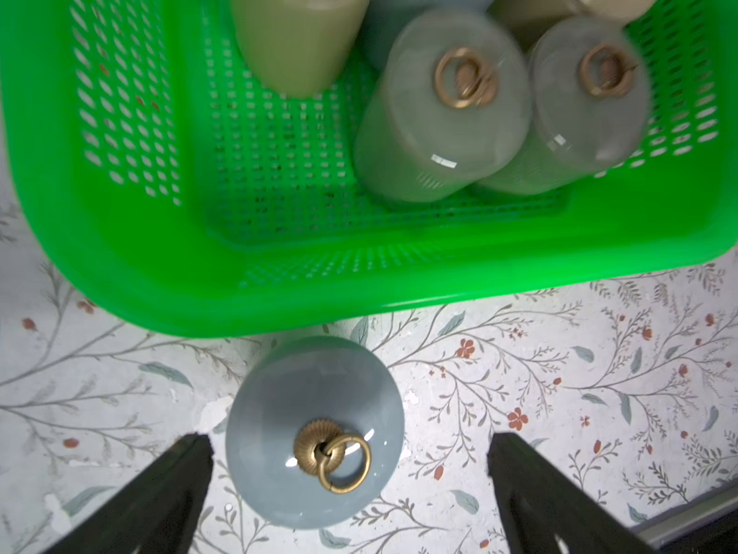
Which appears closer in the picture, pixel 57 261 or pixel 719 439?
pixel 57 261

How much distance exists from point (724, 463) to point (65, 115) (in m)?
0.56

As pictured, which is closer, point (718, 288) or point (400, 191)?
point (400, 191)

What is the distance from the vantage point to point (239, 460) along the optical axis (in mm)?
125

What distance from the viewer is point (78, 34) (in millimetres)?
118

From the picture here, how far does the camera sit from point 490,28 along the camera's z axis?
0.486 feet

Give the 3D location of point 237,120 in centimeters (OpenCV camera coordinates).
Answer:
(-8.9, -9.9, 20.4)

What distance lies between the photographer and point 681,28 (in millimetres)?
211

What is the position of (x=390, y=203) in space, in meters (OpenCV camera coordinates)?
(0.014, -0.048, 0.215)

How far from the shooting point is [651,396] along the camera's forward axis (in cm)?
30.1

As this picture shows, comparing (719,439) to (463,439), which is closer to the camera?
(463,439)

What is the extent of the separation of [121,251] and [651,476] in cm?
44.2

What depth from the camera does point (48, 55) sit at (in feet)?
0.34

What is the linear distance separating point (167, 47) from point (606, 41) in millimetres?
246

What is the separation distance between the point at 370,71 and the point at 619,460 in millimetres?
379

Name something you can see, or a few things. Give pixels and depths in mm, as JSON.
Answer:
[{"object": "tea canister", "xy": [315, 432], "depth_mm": 124}]

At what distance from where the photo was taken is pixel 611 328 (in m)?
0.29

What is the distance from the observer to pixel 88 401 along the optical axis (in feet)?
0.60
